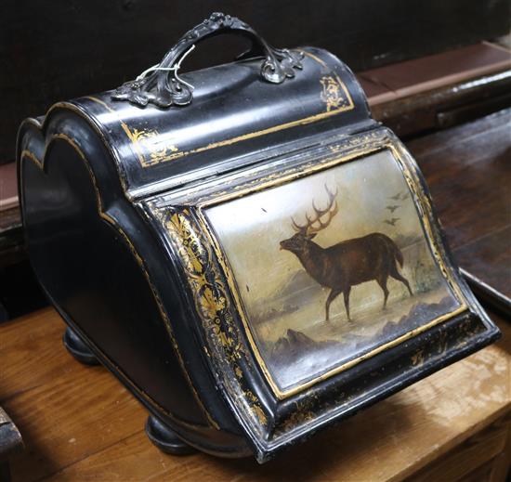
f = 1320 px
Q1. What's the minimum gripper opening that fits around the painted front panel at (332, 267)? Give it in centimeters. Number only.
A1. 23.3

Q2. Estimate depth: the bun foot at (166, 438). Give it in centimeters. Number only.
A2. 158.6

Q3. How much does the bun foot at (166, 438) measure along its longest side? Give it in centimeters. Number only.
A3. 6.3

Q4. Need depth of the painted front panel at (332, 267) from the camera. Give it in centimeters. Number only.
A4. 151.5

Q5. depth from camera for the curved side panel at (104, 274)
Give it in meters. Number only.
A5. 1.519

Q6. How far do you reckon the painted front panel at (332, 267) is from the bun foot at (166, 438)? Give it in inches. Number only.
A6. 11.5

